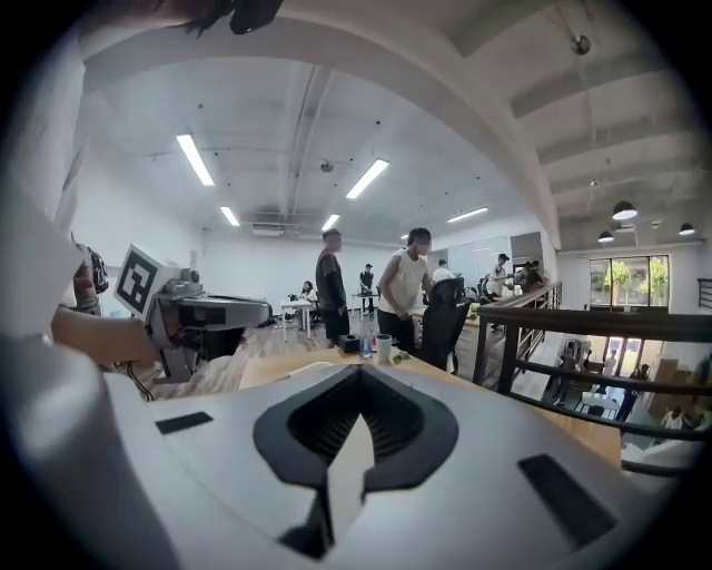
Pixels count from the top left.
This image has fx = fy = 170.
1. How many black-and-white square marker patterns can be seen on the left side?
One
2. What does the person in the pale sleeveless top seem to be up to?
Leaning over a table
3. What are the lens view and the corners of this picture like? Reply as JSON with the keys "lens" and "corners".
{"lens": "fisheye", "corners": "black"}
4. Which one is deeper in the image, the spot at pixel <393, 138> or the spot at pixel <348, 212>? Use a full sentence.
Measured from the camera, the farther of the spot at pixel <348, 212> and the spot at pixel <393, 138> is the spot at pixel <348, 212>.
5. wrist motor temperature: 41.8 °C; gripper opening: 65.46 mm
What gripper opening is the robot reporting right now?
65.46 mm
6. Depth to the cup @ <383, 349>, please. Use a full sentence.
Looking through the camera, the cup @ <383, 349> is about 0.77 m away.
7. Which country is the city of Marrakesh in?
Marrakesh is in Morocco.
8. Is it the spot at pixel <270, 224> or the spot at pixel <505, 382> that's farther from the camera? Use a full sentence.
Looking at the spot at pixel <270, 224> and the spot at pixel <505, 382>, the one further back is the spot at pixel <270, 224>.
